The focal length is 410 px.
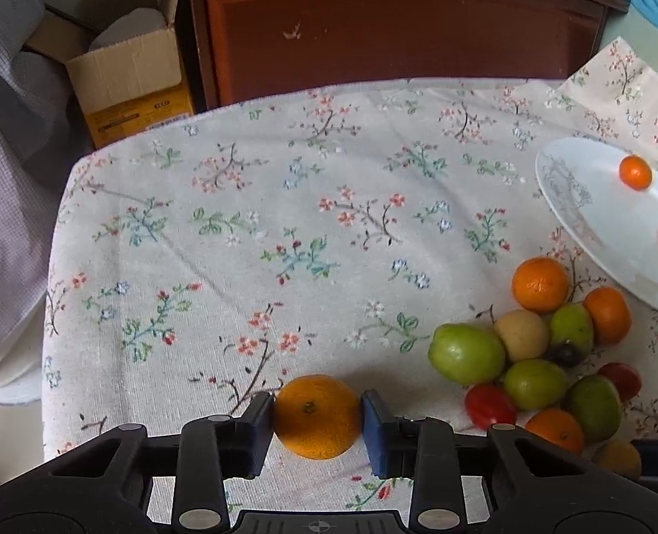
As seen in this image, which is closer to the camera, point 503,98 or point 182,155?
point 182,155

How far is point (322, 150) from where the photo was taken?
0.292 meters

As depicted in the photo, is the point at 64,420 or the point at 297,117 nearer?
the point at 64,420

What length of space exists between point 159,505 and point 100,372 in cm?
7.5

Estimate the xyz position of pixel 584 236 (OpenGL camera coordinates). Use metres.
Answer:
(0.169, 0.024, -0.232)

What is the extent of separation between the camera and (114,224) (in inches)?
9.55

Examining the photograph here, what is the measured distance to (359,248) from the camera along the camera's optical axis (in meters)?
0.235

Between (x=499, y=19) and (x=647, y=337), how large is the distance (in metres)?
0.315

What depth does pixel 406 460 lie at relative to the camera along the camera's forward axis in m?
0.103

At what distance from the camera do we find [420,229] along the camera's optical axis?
0.793 ft

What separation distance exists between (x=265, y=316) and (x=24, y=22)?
44.5cm

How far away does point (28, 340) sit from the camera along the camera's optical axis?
0.422 metres

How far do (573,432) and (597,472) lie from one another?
0.316ft

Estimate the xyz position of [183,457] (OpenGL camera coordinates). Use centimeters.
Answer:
(-3.2, -4.2, -7.9)

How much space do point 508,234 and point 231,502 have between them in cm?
22.2

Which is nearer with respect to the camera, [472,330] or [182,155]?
[472,330]

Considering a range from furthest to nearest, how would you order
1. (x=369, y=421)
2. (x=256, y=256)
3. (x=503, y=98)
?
(x=503, y=98) > (x=256, y=256) > (x=369, y=421)

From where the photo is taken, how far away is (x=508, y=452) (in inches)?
3.10

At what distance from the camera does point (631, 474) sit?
0.125m

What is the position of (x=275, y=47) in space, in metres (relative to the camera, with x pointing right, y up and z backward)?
(-0.042, 0.180, -0.295)

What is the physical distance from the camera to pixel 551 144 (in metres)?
0.304

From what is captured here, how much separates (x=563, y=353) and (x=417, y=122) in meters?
0.224

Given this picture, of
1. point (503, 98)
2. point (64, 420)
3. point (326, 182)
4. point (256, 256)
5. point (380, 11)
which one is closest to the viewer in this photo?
point (64, 420)
